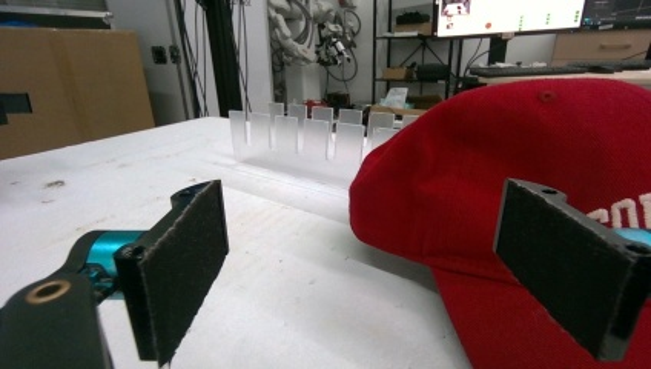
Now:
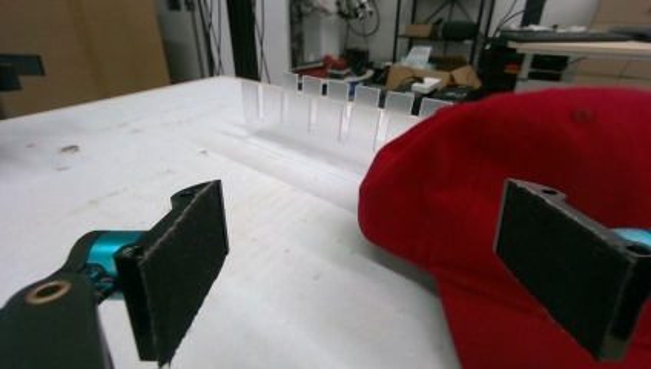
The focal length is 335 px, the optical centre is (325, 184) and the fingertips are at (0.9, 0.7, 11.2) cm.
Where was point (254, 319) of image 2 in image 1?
[250, 323]
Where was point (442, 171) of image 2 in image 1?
[428, 162]
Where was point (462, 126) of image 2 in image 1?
[443, 119]
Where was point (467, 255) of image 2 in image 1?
[459, 240]
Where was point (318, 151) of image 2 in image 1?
[306, 173]
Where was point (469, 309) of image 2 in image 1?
[466, 293]
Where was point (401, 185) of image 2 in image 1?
[389, 180]
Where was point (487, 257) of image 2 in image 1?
[479, 241]
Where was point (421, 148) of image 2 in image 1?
[405, 142]
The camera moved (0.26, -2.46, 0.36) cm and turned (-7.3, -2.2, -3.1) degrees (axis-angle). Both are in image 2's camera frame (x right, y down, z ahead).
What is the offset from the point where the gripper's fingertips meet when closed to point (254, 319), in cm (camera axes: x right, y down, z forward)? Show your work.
In image 1: (250, 323)
Lens distortion: small
Corrected for the turn = (250, 323) rotated by (7.3, 2.2, 3.1) degrees = (260, 271)
Disparity in y = 271 - 319 = -48 px
Pixels from centre = 271 - 184 = 87 px
Depth = (focal length * move down - pixels from centre * move ahead) / disparity = (335 * (-2.46) - 87 * 0.36) / (-48) = (-824.1 - 31.32) / (-48) = -855.42 / (-48) = 17.8 cm
Right of the camera = (x - centre x) * depth / focal length = (254 - 325) * 17.8 / 335 = -3.8 cm
Down from the camera = (y - centre y) * depth / focal length = (319 - 184) * 17.8 / 335 = 7.2 cm
Offset = (right, down, depth) - fingertips = (-3.8, 7.2, 17.8) - (0.9, 0.7, 11.2) = (-4.7, 6.5, 6.6) cm
If I closed now, would that point be between the fingertips? no
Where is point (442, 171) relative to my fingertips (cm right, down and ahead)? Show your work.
In image 1: (428, 162)
Lens distortion: small
Corrected for the turn = (428, 162) rotated by (7.3, 2.2, 3.1) degrees = (446, 124)
Disparity in y = 124 - 171 = -47 px
Pixels from centre = 124 - 184 = -60 px
Depth = (focal length * move down - pixels from centre * move ahead) / disparity = (335 * (-2.46) - (-60) * 0.36) / (-47) = (-824.1 - (-21.6)) / (-47) = -802.5 / (-47) = 17.1 cm
Right of the camera = (x - centre x) * depth / focal length = (442 - 325) * 17.1 / 335 = 6.0 cm
Down from the camera = (y - centre y) * depth / focal length = (171 - 184) * 17.1 / 335 = -0.7 cm
Offset = (right, down, depth) - fingertips = (6.0, -0.7, 17.1) - (0.9, 0.7, 11.2) = (5.1, -1.4, 5.9) cm
If I closed now, would that point be between the fingertips? no
